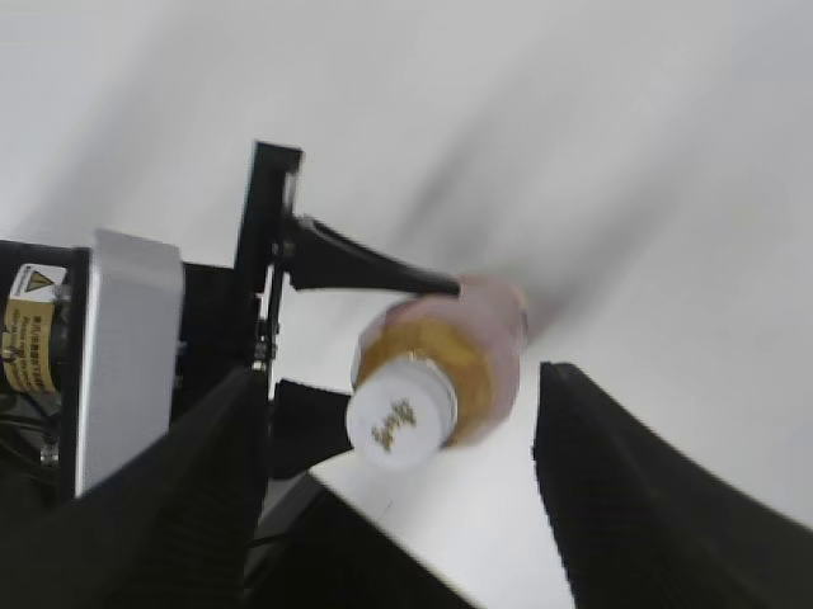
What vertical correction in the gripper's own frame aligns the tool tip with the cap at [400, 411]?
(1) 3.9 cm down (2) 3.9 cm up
(1) 3.9 cm down

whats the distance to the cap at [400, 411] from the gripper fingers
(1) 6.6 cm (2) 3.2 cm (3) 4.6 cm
(1) 6.6 cm

